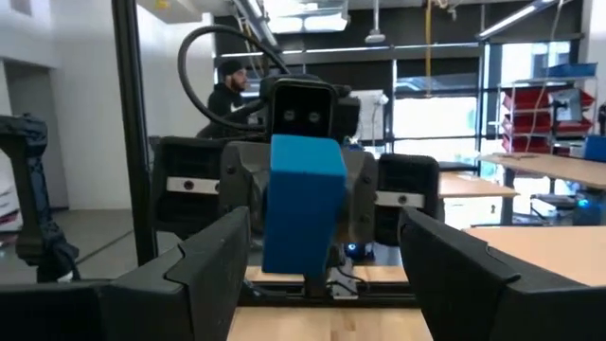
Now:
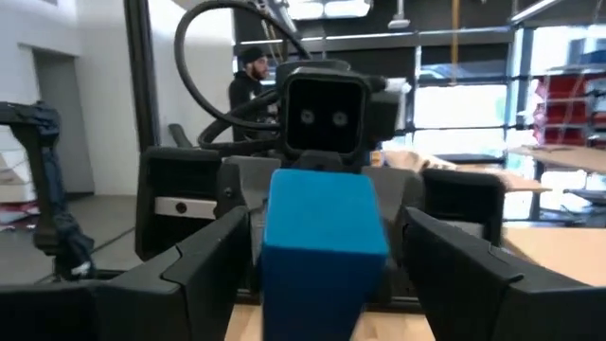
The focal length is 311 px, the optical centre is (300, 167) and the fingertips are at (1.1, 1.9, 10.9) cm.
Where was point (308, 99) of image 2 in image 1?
[290, 102]
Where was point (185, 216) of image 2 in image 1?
[192, 192]
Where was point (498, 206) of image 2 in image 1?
[435, 181]
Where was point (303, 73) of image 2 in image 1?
[286, 81]
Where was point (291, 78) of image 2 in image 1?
[277, 84]
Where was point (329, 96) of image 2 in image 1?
[306, 99]
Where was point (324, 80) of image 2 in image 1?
[303, 86]
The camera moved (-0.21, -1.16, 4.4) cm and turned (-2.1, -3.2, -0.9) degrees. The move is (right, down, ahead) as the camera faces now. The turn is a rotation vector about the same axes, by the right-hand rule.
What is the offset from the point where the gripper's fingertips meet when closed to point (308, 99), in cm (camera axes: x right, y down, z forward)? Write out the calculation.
In image 1: (290, 102)
Lens distortion: small
Without the rotation = (290, 102) rotated by (2.1, 3.2, 0.9) degrees = (308, 90)
Disparity in y = 90 - 99 = -9 px, too small to triangulate
Estimated depth ≈ 17.6 cm
Right of the camera = (x - centre x) * depth / focal length = (308 - 300) * 17.6 / 311 = 0.5 cm
Down from the camera = (y - centre y) * depth / focal length = (99 - 167) * 17.6 / 311 = -3.8 cm
Offset = (right, down, depth) - fingertips = (0.5, -3.8, 17.6) - (1.1, 1.9, 10.9) = (-0.6, -5.7, 6.7) cm
Between the fingers? no
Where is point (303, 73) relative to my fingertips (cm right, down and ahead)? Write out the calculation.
In image 1: (286, 81)
Lens distortion: small
Without the rotation = (286, 81) rotated by (2.1, 3.2, 0.9) degrees = (305, 69)
Disparity in y = 69 - 73 = -4 px, too small to triangulate
Estimated depth ≈ 17.2 cm
Right of the camera = (x - centre x) * depth / focal length = (303 - 300) * 17.2 / 311 = 0.2 cm
Down from the camera = (y - centre y) * depth / focal length = (73 - 167) * 17.2 / 311 = -5.2 cm
Offset = (right, down, depth) - fingertips = (0.2, -5.2, 17.2) - (1.1, 1.9, 10.9) = (-0.9, -7.1, 6.3) cm
Between the fingers? no
